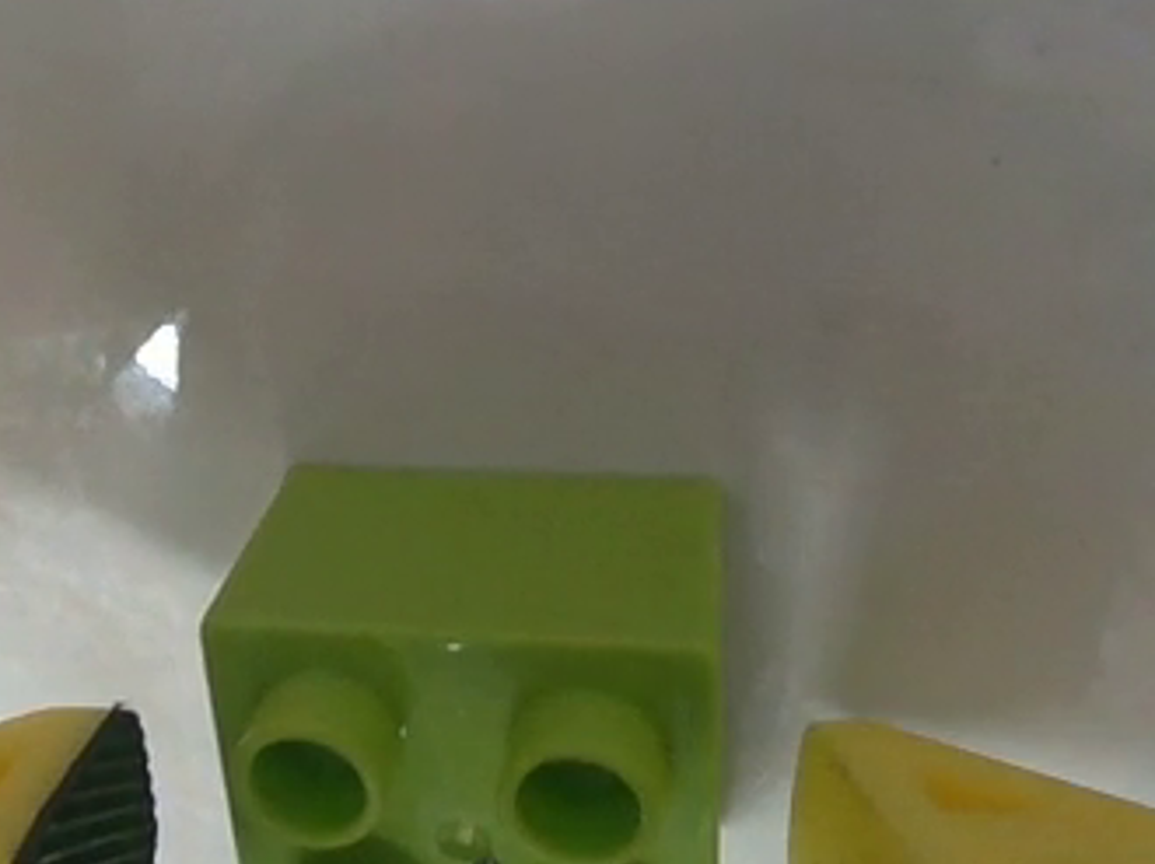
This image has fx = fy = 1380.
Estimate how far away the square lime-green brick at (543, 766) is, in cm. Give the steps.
True size ≈ 2.9 cm
Endpoints: (222, 758), (718, 771)
Size in the image = √((718 - 222)² + (771 - 758)²) = 496 px
Distance = focal length × true size / size in the image = 1380 × 2.9 / 496 = 8.1 cm
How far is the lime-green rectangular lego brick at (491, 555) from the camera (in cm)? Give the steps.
True size ≈ 3.0 cm
Endpoints: (249, 544), (718, 566)
Size in the image = √((718 - 249)² + (566 - 544)²) = 470 px
Distance = focal length × true size / size in the image = 1380 × 3.0 / 470 = 8.8 cm
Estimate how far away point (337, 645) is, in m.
0.081
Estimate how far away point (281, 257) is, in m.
0.095
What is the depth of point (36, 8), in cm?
9.2
